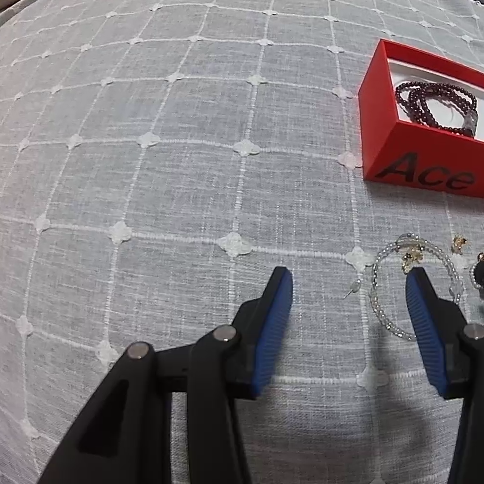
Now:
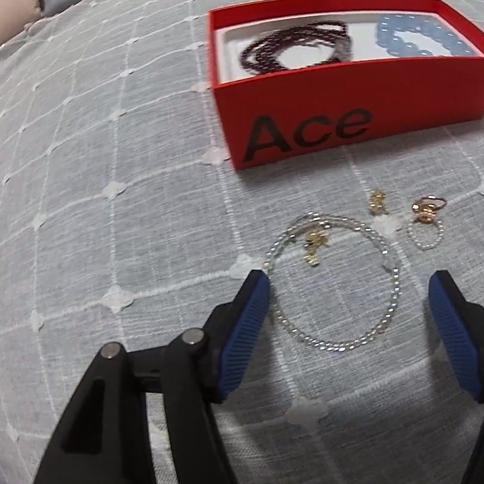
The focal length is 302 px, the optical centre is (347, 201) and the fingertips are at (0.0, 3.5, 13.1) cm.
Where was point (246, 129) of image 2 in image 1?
[396, 156]
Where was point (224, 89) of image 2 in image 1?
[401, 125]
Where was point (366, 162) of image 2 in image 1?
[456, 211]
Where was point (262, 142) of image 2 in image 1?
[399, 169]
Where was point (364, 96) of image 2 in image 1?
[477, 166]
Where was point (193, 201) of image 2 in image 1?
[325, 190]
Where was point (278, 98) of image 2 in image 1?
[428, 145]
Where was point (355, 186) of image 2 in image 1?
[446, 226]
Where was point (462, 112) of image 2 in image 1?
out of view
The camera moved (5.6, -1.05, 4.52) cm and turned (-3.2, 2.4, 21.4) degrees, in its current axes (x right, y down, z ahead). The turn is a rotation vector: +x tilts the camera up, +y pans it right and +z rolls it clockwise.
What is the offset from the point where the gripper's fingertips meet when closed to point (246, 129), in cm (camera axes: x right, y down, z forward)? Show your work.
In image 1: (396, 156)
Lens distortion: small
With the camera's turn undone = (396, 156) rotated by (3.2, -2.4, -21.4) degrees = (361, 127)
Parallax in x = 361 - 246 = 115 px
Pixels from centre = 361 - 347 = 14 px
Depth = (focal length * move right - pixels from centre * move ahead) / parallax = (302 * 5.6 - 14 * 4.52) / 115 = (1691.2 - 63.28) / 115 = 1627.92 / 115 = 14.2 cm
Right of the camera ≈ -5.1 cm
Down from the camera ≈ -3.6 cm
Offset = (right, down, depth) - fingertips = (-5.1, -3.6, 14.2) - (0.0, 3.5, 13.1) = (-5.1, -7.1, 1.1) cm
Between the fingers? no
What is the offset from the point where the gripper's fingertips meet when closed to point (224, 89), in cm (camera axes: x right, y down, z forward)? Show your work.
In image 1: (401, 125)
Lens distortion: too large to triangulate
Depth ≈ 11.1 cm
Right of the camera ≈ -5.1 cm
Down from the camera ≈ -4.6 cm
Offset = (right, down, depth) - fingertips = (-5.1, -4.6, 11.1) - (0.0, 3.5, 13.1) = (-5.1, -8.1, -2.0) cm
Between the fingers? no
